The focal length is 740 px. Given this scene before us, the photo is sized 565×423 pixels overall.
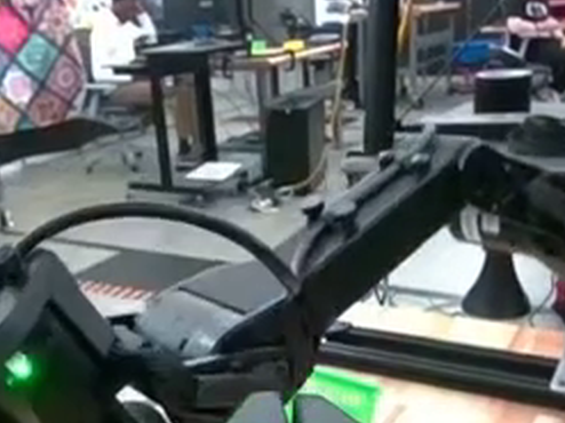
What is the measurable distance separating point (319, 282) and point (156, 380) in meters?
0.10

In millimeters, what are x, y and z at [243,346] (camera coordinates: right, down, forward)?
(-18, 60, 323)

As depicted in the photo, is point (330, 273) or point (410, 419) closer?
point (330, 273)

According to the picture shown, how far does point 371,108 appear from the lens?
1.20 meters

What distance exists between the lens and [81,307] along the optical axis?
285 millimetres

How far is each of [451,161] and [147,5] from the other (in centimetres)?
462.1

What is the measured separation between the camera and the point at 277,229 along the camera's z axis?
402.6 cm

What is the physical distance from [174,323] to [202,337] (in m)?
0.02

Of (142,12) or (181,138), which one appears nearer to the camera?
(142,12)

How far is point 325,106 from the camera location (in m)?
5.13

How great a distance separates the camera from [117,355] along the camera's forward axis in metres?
0.30

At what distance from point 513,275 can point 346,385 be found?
230.4cm

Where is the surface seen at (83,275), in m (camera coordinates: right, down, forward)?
(-1.003, 0.322, 3.647)

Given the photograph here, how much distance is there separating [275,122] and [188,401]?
435.1cm

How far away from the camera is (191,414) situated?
0.969ft

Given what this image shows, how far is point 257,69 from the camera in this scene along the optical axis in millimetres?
4965

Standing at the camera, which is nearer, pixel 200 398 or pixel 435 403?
pixel 200 398

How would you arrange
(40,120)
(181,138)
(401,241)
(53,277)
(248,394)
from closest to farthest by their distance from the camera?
(53,277)
(248,394)
(401,241)
(181,138)
(40,120)

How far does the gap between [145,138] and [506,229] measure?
527.2cm

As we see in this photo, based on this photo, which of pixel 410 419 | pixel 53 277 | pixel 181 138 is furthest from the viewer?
pixel 181 138

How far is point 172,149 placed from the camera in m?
5.15

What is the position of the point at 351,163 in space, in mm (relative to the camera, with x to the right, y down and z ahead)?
(104, -72, 1192)

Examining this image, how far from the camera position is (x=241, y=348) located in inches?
12.67
